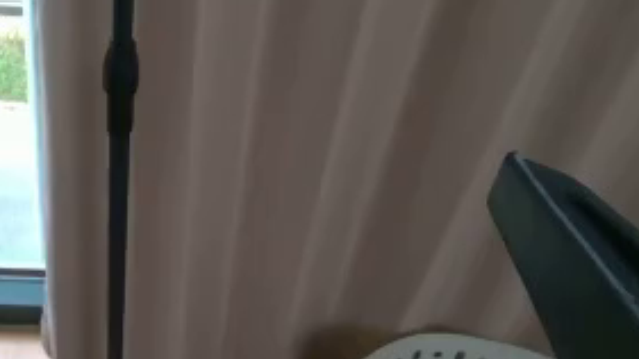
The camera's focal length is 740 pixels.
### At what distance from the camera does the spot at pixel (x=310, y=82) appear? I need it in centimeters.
89.4 cm

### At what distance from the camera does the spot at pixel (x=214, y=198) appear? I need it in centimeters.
99.4 cm

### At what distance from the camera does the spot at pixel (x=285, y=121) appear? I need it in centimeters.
93.0 cm

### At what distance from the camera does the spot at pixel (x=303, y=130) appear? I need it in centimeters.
93.9 cm

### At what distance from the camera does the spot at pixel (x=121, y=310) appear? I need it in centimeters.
88.0 cm

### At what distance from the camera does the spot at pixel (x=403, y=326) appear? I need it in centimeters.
119.0 cm

